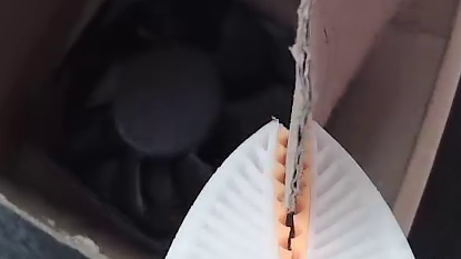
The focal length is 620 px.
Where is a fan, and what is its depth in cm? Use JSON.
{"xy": [167, 106], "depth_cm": 23.7}
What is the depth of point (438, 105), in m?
0.154
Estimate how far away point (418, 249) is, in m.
0.214
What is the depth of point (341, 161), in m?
0.130
